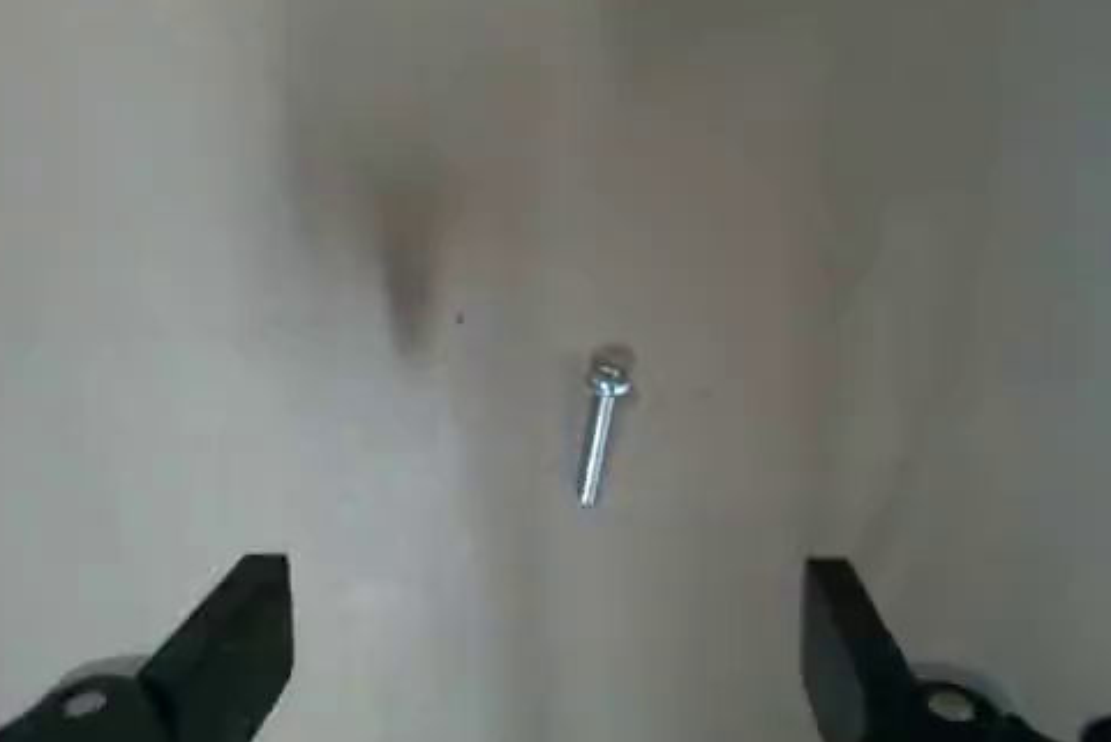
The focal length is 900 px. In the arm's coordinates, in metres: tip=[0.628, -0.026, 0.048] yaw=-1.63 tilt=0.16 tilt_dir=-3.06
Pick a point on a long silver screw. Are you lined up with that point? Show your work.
Long silver screw: pixel (608, 377)
Spot straight below the gripper: (561, 448)
Gap right in the image ≈ 0.010 m
Gap up in the image ≈ 0.018 m
Image right, in the arm's axes = (cos(yaw), sin(yaw)) = (cos(-1.63), sin(-1.63)) = (-0.059, -0.998)
Image up, in the arm's axes = (-sin(yaw), cos(yaw)) = (0.998, -0.059)
Move = gap right * image right + gap up * image up = 0.010 * (-0.059, -0.998) + 0.018 * (0.998, -0.059) = (0.017, -0.011) m
New position = tip + move = (0.628, -0.026) + (0.017, -0.011) = (0.645, -0.037) m
Length of the move = sqrt(0.017^2 + (-0.011)^2) = 0.02025 m
Lined up (within 0.02 m)? 0.02025 >= 0.02, so no
